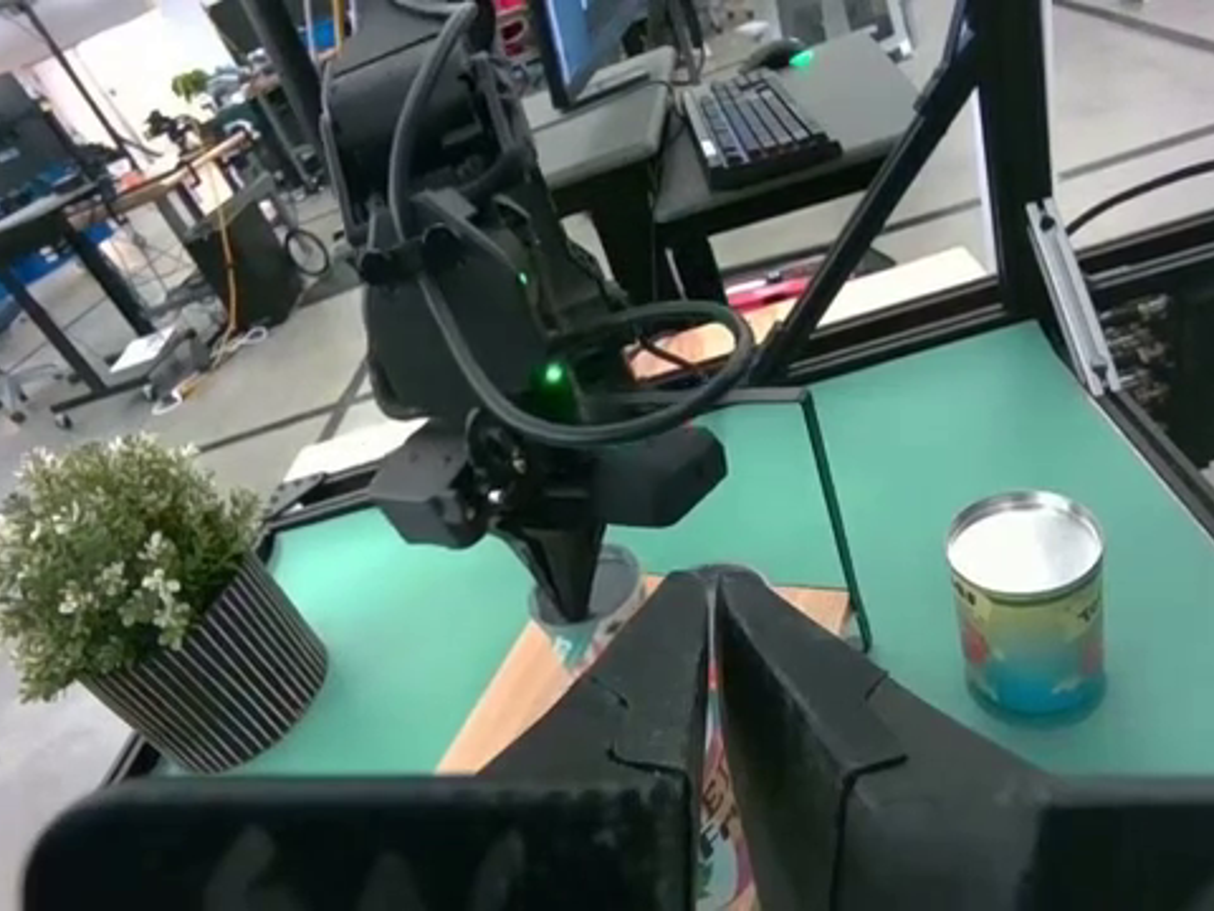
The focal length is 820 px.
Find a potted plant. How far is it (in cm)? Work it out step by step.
Location: (135, 608)
Opposite edges: (4, 508), (308, 703)
Size in the image = sqrt((308 - 4)^2 + (703 - 508)^2) = 361 px
Actual size ≈ 22.9 cm
Distance from the camera = focal length * actual size / size in the image = 820 * 22.9 / 361 = 52.0 cm
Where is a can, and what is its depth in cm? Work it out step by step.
Location: (1023, 535)
Opposite edges: (1023, 491), (1027, 714)
Size in the image = sqrt((1027 - 1023)^2 + (714 - 491)^2) = 223 px
Actual size ≈ 10.9 cm
Distance from the camera = focal length * actual size / size in the image = 820 * 10.9 / 223 = 40.1 cm
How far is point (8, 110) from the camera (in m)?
3.517
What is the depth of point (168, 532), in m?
0.514
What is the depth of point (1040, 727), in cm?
40.0
